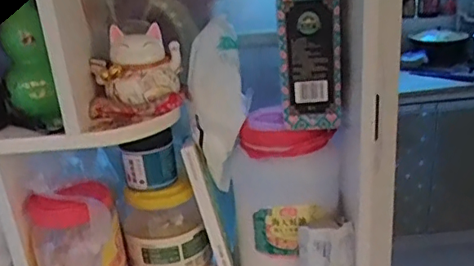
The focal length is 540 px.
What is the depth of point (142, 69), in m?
0.703
